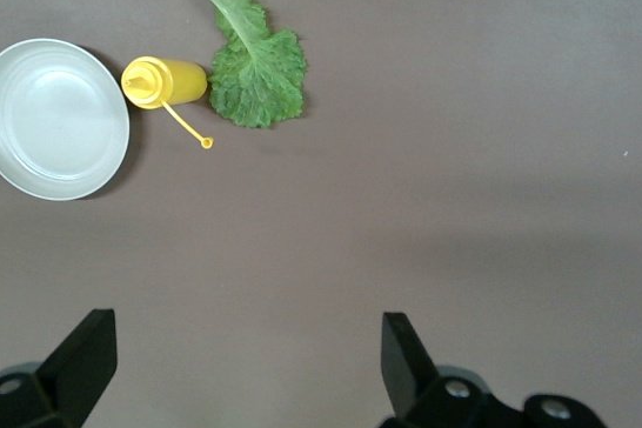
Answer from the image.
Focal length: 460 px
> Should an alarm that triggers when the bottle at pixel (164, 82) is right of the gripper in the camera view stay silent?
yes
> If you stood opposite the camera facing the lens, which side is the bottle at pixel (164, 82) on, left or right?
right
